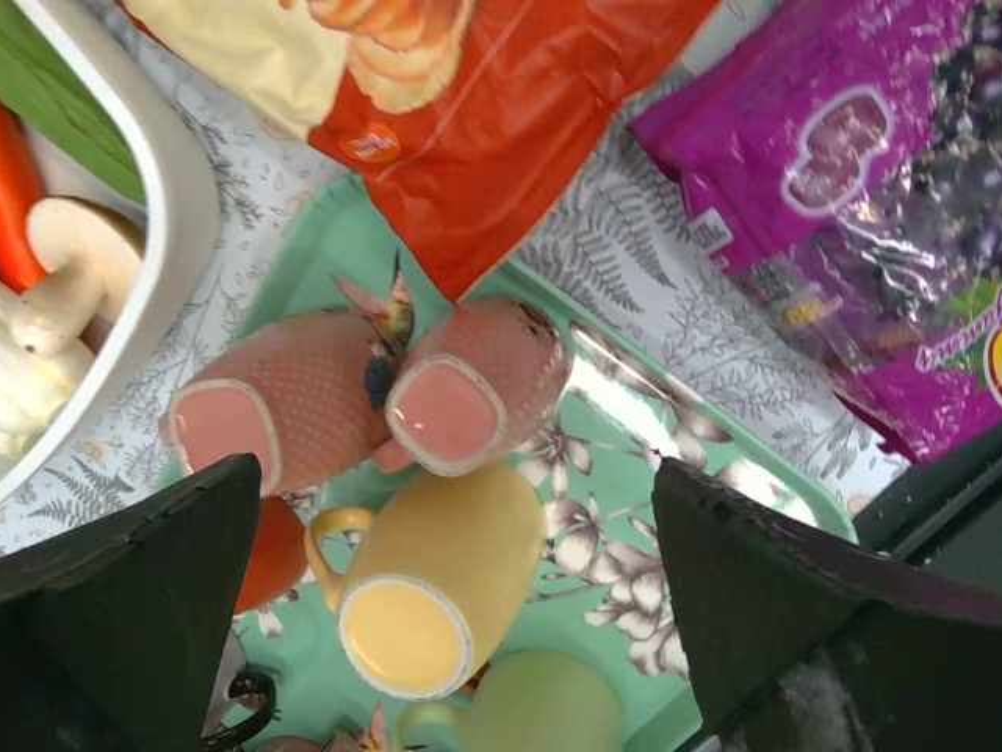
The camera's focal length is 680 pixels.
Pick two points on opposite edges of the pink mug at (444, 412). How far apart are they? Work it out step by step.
Actual size ≈ 9.8 cm
Opposite edges: (379, 467), (550, 323)
Size in pixels = √((550 − 379)² + (467 − 323)²) = 224 px
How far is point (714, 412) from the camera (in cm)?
29.3
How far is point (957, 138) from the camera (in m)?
0.196
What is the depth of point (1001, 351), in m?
0.209
